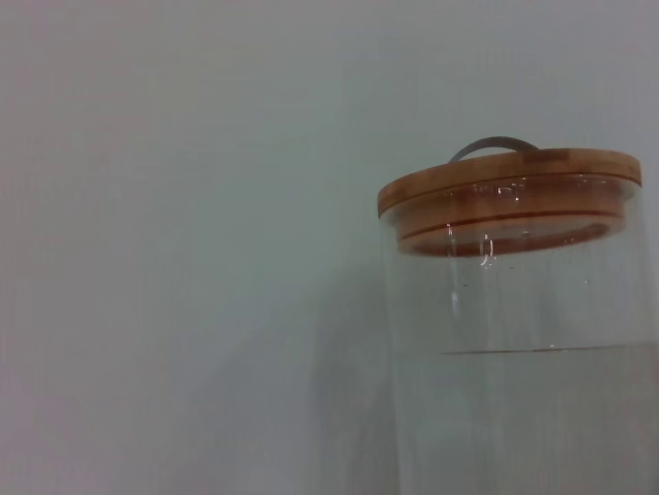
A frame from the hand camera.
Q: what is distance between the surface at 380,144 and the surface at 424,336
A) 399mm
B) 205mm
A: B)
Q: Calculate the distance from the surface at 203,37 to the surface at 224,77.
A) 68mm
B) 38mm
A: B)
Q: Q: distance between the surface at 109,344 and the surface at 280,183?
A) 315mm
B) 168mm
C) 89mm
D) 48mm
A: B)
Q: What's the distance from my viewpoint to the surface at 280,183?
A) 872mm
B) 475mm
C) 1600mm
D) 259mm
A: B)
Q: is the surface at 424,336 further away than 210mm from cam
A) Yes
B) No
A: A)
